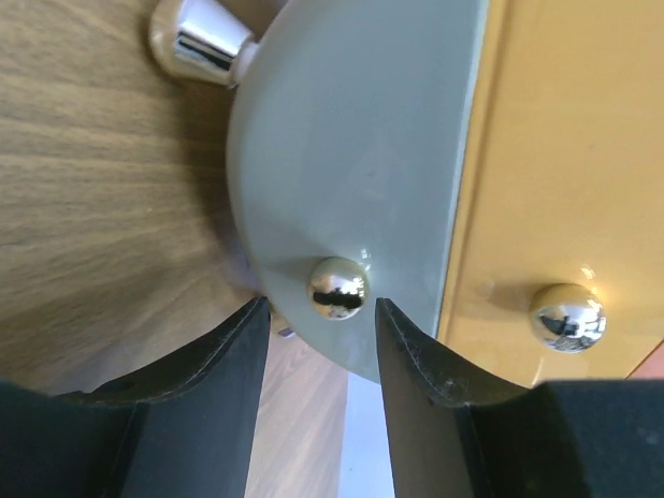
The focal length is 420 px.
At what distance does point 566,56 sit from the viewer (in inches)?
3.86

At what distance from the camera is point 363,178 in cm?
12.8

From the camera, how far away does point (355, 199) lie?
0.441 ft

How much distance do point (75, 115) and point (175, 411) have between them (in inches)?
3.26

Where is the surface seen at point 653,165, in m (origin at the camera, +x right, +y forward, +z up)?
(0.084, 0.107, 0.022)

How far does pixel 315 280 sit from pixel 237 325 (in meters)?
0.041

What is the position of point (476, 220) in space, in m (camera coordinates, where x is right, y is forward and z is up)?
(0.044, 0.128, 0.009)

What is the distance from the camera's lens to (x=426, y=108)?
4.28 inches

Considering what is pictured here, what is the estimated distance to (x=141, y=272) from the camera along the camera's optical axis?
138mm

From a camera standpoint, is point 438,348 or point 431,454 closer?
point 431,454

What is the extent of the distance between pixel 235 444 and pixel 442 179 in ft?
0.298

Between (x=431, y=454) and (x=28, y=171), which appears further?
(x=28, y=171)

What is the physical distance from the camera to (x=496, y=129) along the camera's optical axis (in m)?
0.108

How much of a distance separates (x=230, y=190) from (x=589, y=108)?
108mm

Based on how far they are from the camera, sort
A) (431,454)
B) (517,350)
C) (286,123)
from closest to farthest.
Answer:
1. (431,454)
2. (286,123)
3. (517,350)

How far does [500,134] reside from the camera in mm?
109

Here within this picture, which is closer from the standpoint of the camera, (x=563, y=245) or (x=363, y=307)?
(x=563, y=245)

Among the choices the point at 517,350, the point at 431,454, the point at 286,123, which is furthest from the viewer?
the point at 517,350

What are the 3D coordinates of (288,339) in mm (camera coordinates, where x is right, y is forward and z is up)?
(-30, 291, -63)

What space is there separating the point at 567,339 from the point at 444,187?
0.066m

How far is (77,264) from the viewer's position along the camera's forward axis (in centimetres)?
11.4

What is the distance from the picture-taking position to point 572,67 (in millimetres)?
99
